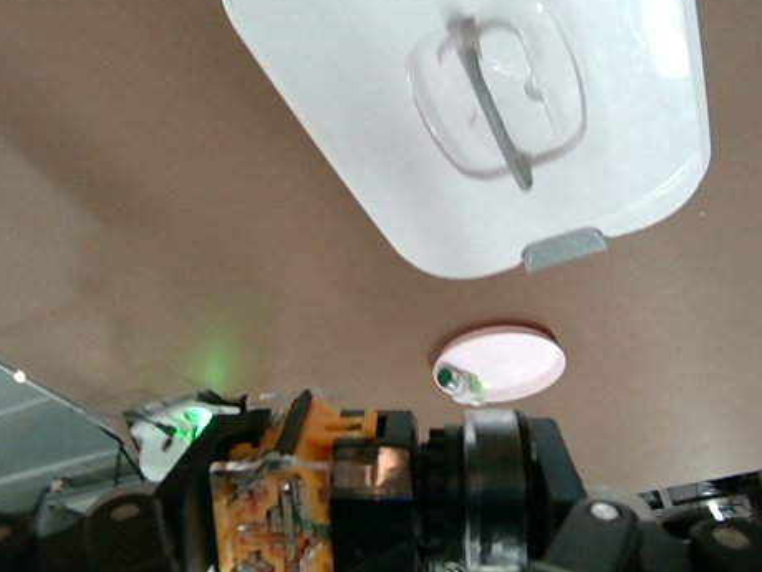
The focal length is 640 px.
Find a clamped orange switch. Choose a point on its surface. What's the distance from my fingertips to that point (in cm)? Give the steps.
Where the fingertips would meet: pixel (382, 464), depth ≈ 16.4 cm
Clamped orange switch: pixel (297, 498), depth ≈ 12.5 cm
Ahead = object depth − fingertip depth = 12.5 − 16.4 = -3.9 cm
Right of the fingertips ≈ -1.4 cm
Down from the fingertips ≈ -0.8 cm
Distance = √(ahead² + right² + down²) = √((-3.9)² + (-1.4)² + (-0.8)²) = 4.2 cm
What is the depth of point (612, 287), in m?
0.796
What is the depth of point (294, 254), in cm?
71.7
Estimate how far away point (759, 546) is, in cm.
10.0
